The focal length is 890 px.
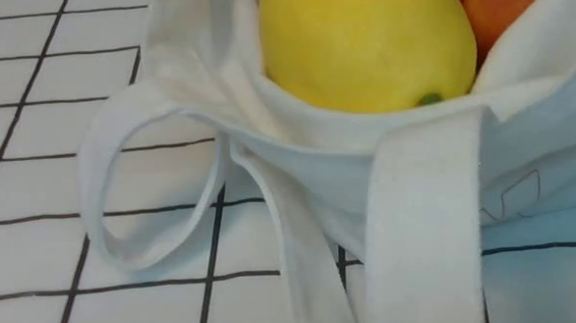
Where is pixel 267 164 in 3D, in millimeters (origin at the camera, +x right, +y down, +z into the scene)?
(-7, 1, 304)

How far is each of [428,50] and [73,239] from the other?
0.16m

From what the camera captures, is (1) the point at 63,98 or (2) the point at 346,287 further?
(1) the point at 63,98

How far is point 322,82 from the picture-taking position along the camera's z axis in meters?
0.26

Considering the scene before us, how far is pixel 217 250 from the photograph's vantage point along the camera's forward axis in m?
0.33

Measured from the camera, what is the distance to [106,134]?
0.996 ft

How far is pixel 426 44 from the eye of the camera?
10.17 inches

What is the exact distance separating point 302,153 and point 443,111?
4.3cm

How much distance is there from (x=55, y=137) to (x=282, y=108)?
0.533 ft

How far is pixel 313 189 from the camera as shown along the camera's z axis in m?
0.28

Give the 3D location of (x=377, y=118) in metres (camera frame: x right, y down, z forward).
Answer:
(0.024, -0.012, 0.243)

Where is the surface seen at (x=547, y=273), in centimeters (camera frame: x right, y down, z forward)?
(8.9, 3.9, 29.7)

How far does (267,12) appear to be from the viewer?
0.923ft

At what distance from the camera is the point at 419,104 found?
0.26 metres

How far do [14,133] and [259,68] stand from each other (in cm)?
15.7

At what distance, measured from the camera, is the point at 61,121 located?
405mm

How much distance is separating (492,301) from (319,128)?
3.56 inches

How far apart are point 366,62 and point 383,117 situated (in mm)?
22

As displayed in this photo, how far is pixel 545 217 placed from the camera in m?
0.32
